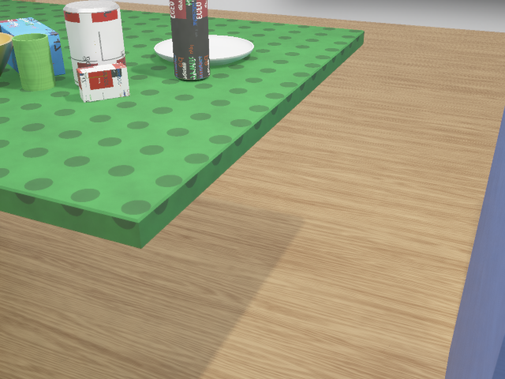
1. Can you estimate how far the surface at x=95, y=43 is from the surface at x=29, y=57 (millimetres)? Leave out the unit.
93
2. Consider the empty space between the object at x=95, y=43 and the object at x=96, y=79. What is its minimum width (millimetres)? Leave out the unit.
14
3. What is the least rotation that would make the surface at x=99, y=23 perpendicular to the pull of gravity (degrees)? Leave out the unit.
90
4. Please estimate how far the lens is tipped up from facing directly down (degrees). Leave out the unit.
62
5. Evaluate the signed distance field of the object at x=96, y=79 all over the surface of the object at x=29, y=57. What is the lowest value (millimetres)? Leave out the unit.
66
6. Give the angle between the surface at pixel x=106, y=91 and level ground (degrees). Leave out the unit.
90
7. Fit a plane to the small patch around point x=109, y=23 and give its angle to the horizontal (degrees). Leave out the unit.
90
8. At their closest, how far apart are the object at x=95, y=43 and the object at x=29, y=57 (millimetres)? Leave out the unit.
27
